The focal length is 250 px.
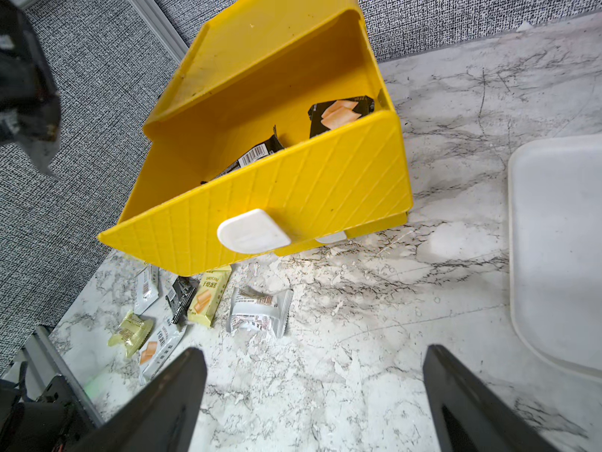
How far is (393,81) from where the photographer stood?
47.1 cm

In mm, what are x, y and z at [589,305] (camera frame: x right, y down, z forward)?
(237, 61, 197)

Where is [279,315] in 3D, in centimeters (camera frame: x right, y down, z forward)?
(-2.6, 10.3, 32.0)

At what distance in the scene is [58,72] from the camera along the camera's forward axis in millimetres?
601

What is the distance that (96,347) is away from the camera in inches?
18.81

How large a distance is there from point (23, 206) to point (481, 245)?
2.821ft

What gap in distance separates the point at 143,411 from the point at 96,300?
0.633m

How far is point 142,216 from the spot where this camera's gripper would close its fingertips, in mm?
121

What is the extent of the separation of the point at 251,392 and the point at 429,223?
279 mm

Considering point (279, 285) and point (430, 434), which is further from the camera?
point (279, 285)

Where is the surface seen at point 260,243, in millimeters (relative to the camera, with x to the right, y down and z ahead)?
(-24, 9, 154)

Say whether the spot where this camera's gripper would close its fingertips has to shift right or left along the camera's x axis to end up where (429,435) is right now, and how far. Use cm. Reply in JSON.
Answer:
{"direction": "right", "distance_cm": 10.1}

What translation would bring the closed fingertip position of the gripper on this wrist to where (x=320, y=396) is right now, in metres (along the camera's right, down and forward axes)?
(0.015, 0.114, 0.166)

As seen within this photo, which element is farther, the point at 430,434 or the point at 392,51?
the point at 392,51

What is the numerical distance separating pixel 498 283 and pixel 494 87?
11.22 inches

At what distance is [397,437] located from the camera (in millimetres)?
217

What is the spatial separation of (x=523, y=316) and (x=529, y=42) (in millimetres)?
400

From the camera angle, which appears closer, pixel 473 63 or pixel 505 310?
pixel 505 310

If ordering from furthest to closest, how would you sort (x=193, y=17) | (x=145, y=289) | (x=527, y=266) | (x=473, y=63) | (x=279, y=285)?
(x=193, y=17) → (x=145, y=289) → (x=473, y=63) → (x=279, y=285) → (x=527, y=266)

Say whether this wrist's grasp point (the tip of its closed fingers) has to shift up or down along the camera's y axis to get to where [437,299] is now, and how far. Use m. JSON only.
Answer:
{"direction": "down", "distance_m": 0.022}

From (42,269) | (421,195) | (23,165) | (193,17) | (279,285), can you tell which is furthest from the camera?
(193,17)

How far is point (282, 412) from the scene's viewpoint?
0.891ft

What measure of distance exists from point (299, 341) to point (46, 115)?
0.278m

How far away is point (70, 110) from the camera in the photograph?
625 millimetres

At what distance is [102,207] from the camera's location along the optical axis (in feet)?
2.274

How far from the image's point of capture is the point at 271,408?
0.917 feet

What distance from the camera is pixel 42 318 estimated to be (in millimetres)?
622
